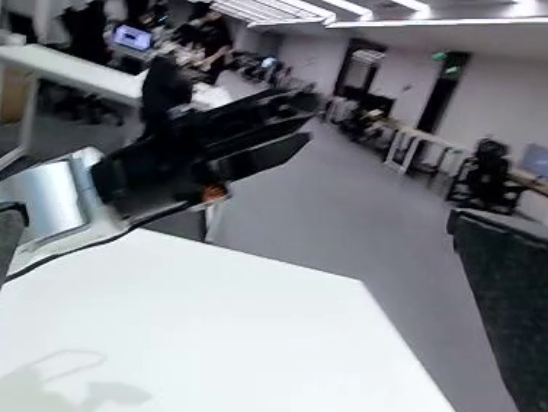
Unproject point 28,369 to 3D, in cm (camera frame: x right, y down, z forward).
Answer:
(-26.1, 17.3, 45.9)

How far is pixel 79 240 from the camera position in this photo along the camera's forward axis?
321mm

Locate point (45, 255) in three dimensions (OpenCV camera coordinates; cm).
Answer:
(-18.0, 3.9, 33.7)

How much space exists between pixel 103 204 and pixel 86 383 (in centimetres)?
26.0

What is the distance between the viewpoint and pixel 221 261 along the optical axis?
836 millimetres

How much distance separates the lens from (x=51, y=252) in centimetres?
33.0

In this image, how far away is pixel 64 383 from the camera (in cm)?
46.1

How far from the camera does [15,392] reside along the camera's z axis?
42.9 cm

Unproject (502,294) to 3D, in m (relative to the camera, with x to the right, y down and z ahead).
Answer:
(0.041, 0.016, 0.083)

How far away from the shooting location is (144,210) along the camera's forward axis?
32.1cm

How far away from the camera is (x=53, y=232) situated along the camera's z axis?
300 mm

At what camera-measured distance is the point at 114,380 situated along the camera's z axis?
0.487m

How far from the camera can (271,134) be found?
30.4cm
